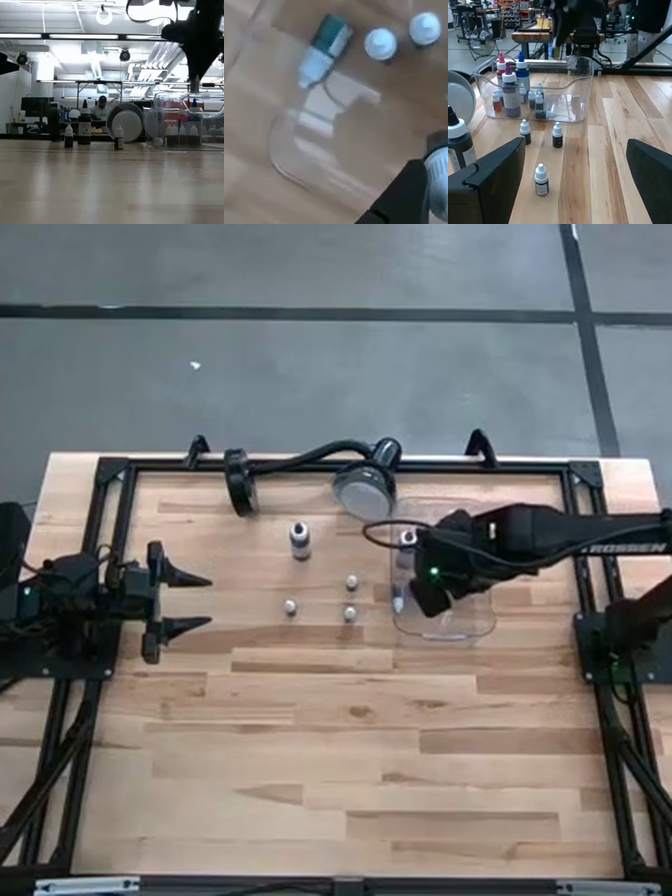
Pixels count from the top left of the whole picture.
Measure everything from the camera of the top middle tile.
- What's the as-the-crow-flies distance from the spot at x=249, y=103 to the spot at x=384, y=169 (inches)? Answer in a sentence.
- The distance of the spot at x=249, y=103 from the spot at x=384, y=169 is about 4.0 inches.
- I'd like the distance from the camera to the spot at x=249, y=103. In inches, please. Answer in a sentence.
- Looking through the camera, the spot at x=249, y=103 is about 10.8 inches away.
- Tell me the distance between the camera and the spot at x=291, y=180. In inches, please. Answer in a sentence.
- The spot at x=291, y=180 sits 10.7 inches from the camera.
